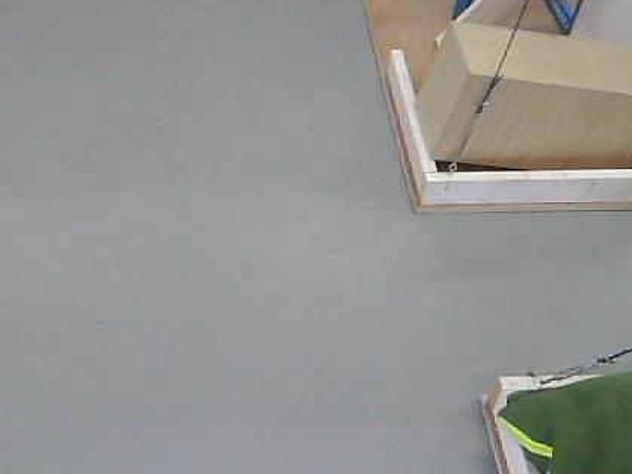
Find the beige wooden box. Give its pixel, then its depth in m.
(487, 91), 1.664 m
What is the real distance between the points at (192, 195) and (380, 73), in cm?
72.1
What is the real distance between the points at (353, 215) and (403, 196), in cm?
14.5
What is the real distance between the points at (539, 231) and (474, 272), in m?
0.226
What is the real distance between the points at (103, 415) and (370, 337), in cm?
57.0
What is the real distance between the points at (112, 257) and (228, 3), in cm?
119.0
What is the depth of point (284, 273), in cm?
168.3
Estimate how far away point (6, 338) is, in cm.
157.7
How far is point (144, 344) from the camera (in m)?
1.559
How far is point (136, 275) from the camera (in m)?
1.679
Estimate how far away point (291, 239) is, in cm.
175.9
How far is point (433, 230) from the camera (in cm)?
174.8
